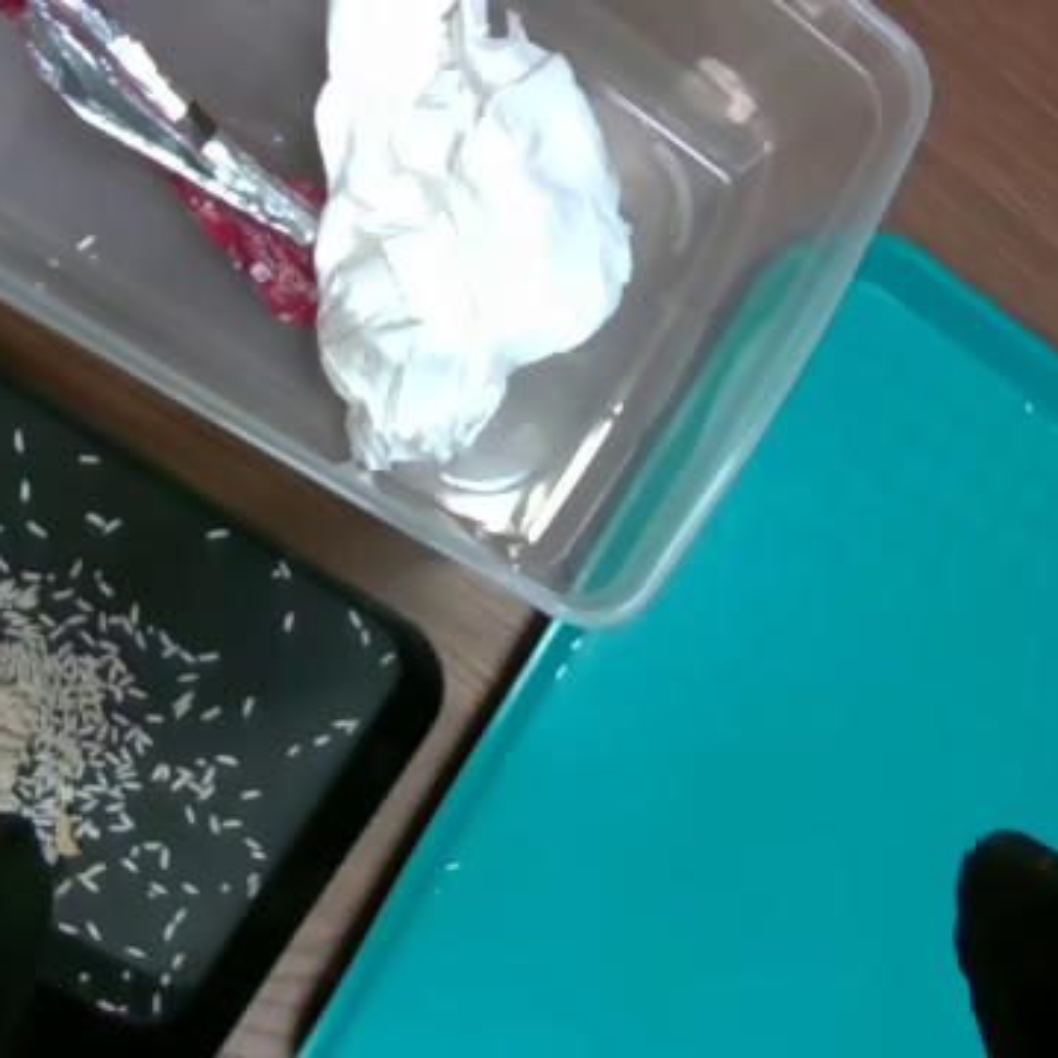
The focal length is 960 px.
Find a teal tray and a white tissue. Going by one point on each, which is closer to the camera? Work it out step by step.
Teal tray: pixel (980, 636), depth ~ 39.0 cm
White tissue: pixel (477, 233), depth ~ 29.4 cm
Depths: 29.4 < 39.0
Answer: white tissue
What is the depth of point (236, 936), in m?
0.339
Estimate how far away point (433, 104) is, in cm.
28.8
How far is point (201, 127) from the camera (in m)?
0.276
